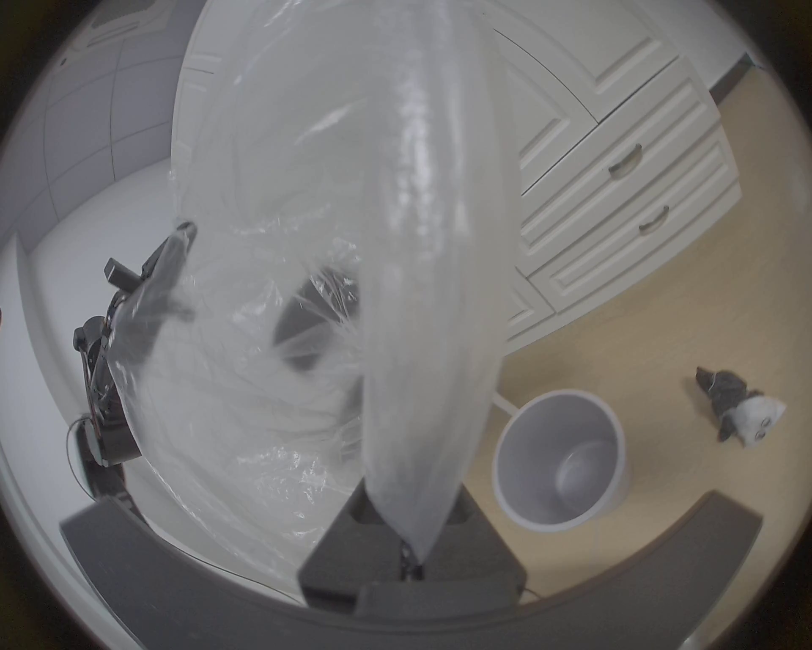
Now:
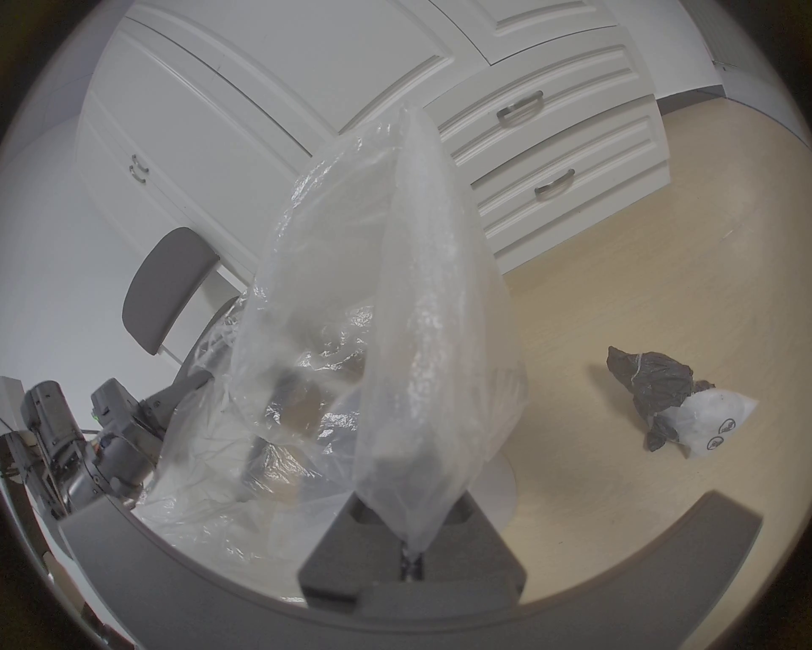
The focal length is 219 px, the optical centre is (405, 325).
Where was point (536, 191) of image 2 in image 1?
[640, 228]
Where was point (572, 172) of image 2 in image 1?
[667, 208]
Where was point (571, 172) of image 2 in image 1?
[666, 208]
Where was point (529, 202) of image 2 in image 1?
[634, 237]
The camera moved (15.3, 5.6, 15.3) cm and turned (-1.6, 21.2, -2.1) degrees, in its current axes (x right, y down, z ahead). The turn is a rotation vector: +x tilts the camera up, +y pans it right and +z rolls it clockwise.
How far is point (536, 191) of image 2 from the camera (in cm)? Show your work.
Match in image 1: (640, 228)
Lens distortion: too large to triangulate
Estimated depth ≈ 40.2 cm
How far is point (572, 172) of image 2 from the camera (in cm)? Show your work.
Match in image 1: (667, 208)
Lens distortion: too large to triangulate
Estimated depth ≈ 35.2 cm
